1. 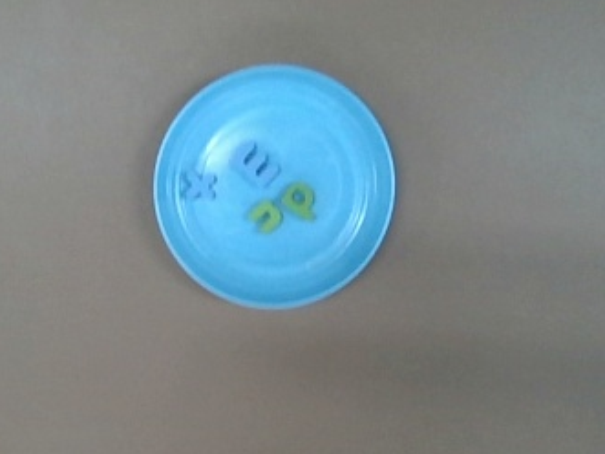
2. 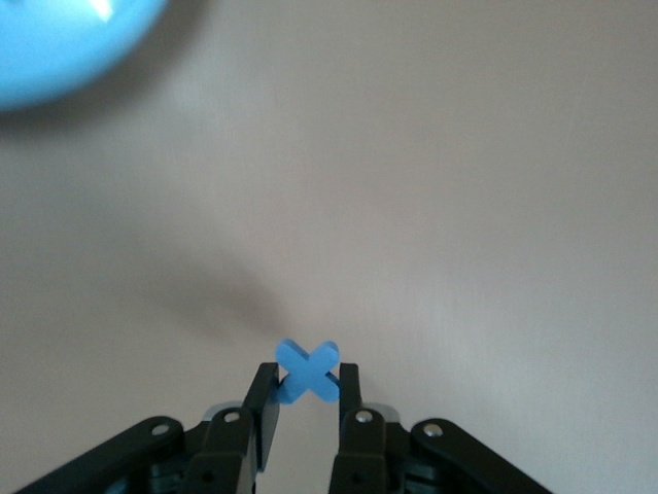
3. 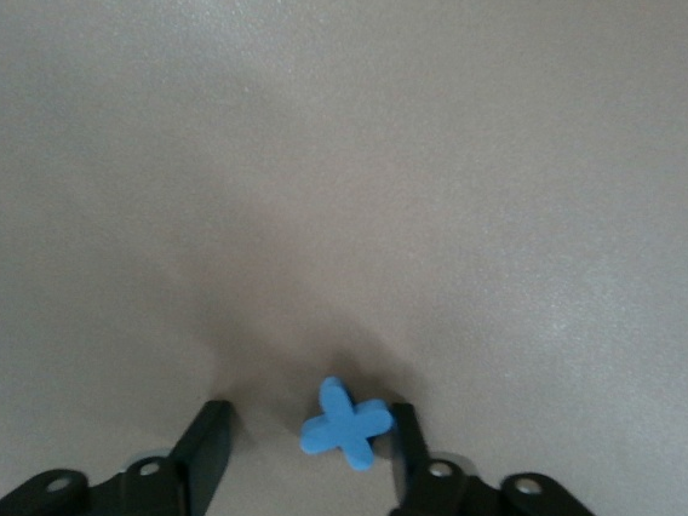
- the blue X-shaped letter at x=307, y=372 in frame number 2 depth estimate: 5.6 inches
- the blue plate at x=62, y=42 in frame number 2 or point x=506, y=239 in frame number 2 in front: the blue plate at x=62, y=42 in frame number 2
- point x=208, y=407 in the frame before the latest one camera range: 8.2 inches
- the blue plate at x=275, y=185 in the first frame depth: 24.0 inches
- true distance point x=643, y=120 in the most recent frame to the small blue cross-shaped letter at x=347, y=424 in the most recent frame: 5.0 inches
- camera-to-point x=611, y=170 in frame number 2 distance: 9.1 inches
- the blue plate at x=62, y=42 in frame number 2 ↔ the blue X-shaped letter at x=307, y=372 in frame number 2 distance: 7.2 inches
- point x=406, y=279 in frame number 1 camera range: 25.1 inches
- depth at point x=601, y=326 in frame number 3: 5.8 inches
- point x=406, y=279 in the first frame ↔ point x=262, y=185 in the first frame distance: 6.0 inches
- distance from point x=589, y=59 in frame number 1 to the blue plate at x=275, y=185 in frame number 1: 11.1 inches
